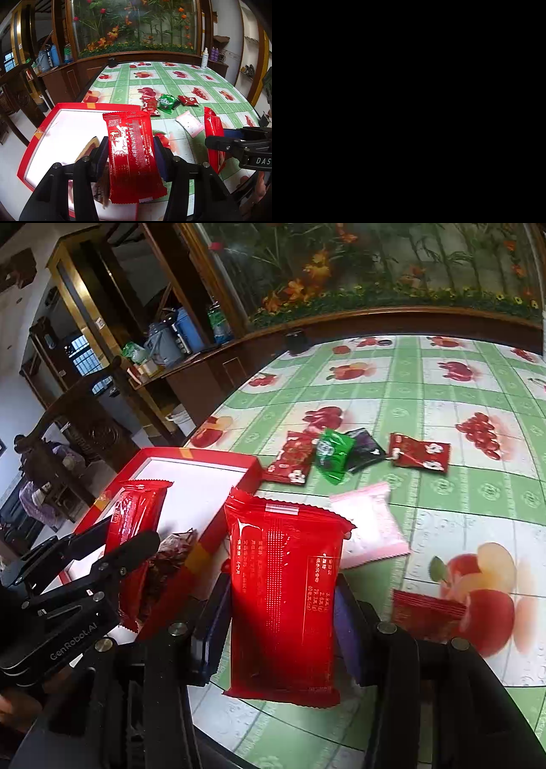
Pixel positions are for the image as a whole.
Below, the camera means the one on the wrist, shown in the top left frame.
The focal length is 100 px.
Which has the lower depth value, the long red packet seen at (132,152) or the spot at (144,23)?
long red packet seen at (132,152)

distance from camera to the spot at (108,128), in inches?
4.6

Depth of the spot at (117,43) from the viewer, in inches?
45.1

Which is more close to camera, the spot at (145,37) or the spot at (154,137)?
spot at (154,137)

Tell me the distance from the camera to the spot at (218,88). In inches, please.
14.8

Could you estimate how far the spot at (152,165) is from the camera, in inches?
3.9

